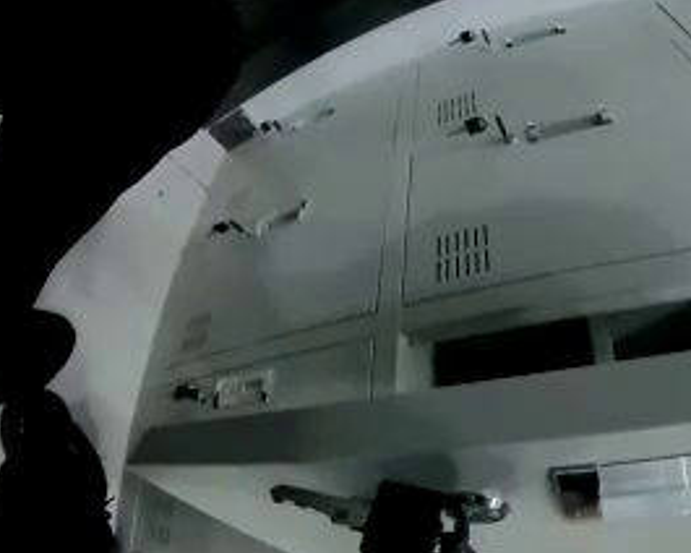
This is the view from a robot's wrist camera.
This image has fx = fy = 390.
- Please compare the spot at (x=572, y=264) and the spot at (x=655, y=97) and say which is nearer to the camera.
- The spot at (x=572, y=264)
- distance the spot at (x=410, y=168) and the spot at (x=572, y=264)
No need to be exact.
- 11 in
- Between the spot at (x=371, y=212) and the spot at (x=431, y=97), how much farther out is the latter? No need to be exact.
- 4 in
- Judging by depth only, is the spot at (x=246, y=76) nearer to the viewer than the spot at (x=173, y=533)? True or false?
- False
- How long would a straight line from the spot at (x=371, y=212) to the spot at (x=173, y=533) be? No need to be exact.
- 19 in
- Checking: how far is the spot at (x=410, y=168) from my camera right now? No need to be exact.
- 22 in
